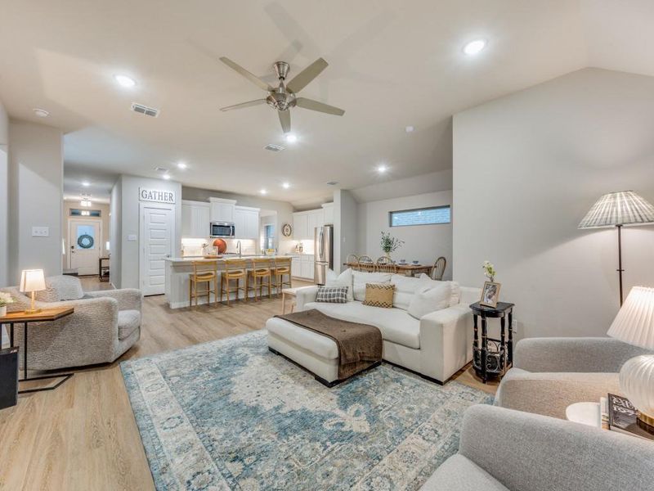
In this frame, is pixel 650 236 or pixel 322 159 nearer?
pixel 650 236

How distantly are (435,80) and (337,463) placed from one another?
3302 mm

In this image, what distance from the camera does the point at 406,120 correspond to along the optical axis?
3.60 m

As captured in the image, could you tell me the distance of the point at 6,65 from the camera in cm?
245

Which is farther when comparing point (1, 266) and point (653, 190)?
point (1, 266)

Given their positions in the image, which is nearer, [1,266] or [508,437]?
[508,437]

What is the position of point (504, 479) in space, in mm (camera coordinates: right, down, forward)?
(620, 816, 933)

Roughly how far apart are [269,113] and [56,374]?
355 centimetres

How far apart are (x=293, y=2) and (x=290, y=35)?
29cm

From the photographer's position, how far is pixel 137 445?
1715 millimetres

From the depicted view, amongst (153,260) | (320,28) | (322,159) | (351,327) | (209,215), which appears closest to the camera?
(320,28)

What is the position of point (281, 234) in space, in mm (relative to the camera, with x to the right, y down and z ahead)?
(-1664, -405, 9812)

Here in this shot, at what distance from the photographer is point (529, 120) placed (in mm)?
2791

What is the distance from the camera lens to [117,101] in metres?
3.07

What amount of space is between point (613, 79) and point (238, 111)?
3754 millimetres

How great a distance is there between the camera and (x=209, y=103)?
3131mm

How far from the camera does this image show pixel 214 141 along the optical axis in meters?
4.32

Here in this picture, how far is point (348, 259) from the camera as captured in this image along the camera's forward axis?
7984mm

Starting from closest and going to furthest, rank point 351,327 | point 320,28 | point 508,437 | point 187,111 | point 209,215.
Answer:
point 508,437 → point 320,28 → point 351,327 → point 187,111 → point 209,215

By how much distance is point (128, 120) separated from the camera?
11.7ft

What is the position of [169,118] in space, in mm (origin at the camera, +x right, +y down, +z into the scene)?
(-2060, -1664, 3502)

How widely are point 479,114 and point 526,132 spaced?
1.87 ft

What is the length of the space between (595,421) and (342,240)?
7.00 m
